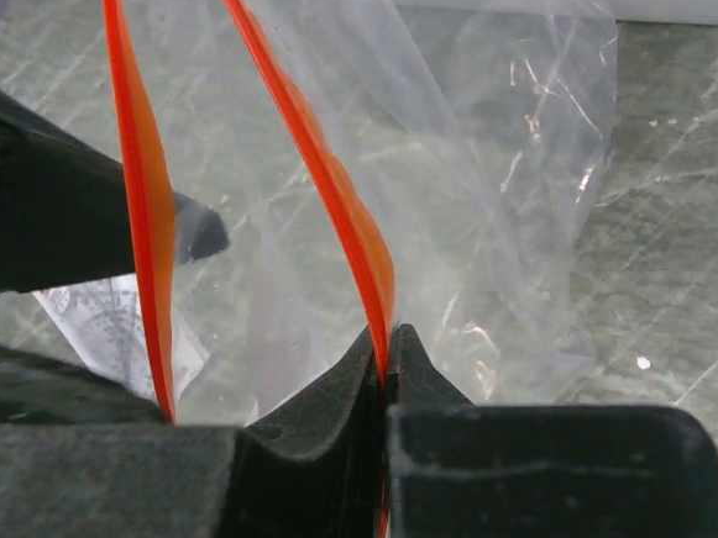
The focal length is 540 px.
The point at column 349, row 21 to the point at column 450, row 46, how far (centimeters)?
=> 8.2
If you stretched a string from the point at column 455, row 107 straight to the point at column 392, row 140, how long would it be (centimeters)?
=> 4.8
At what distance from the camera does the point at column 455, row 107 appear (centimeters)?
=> 35.7
